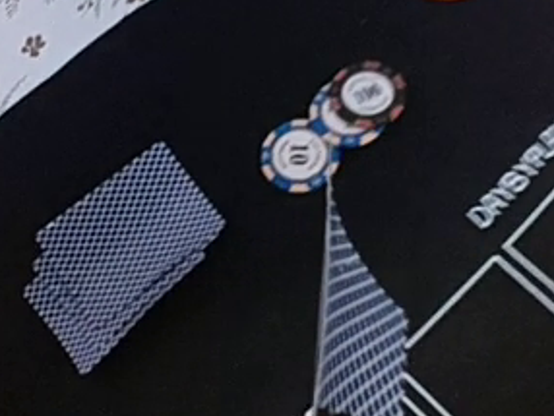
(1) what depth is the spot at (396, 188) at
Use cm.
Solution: It's roughly 32.0 cm from the lens.
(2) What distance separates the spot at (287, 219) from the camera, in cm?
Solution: It's about 32.4 cm away.
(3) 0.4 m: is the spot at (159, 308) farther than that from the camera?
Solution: no
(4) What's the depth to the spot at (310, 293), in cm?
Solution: 31.0 cm.
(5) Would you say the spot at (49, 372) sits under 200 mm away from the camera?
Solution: no
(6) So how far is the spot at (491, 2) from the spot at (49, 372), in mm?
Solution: They're about 310 mm apart.
